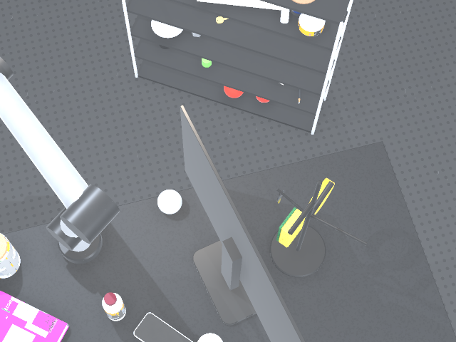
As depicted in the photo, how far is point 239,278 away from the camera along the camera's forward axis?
6.819 ft

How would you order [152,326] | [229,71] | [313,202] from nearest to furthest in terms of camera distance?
[313,202] → [152,326] → [229,71]

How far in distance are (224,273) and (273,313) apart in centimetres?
30.4

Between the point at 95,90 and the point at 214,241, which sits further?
the point at 95,90

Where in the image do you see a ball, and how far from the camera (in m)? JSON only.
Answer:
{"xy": [169, 201], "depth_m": 2.188}

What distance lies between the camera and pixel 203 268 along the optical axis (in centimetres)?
217.7

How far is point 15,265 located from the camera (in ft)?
7.020

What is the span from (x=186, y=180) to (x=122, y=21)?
75.8 cm

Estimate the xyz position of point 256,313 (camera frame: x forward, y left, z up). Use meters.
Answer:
(2.135, -0.073, -0.369)

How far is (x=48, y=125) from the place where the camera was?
3214 millimetres

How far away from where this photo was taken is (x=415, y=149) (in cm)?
320.3

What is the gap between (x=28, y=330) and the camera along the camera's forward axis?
2.083m

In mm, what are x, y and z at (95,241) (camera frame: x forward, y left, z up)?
(2173, 349, -187)

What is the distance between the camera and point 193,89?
10.738ft

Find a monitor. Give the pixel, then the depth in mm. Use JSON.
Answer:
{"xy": [241, 259], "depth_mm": 1928}

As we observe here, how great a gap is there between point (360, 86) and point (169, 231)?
4.521 ft

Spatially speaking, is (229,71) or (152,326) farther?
(229,71)

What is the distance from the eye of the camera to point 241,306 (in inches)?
84.24

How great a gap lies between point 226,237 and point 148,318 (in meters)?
0.312
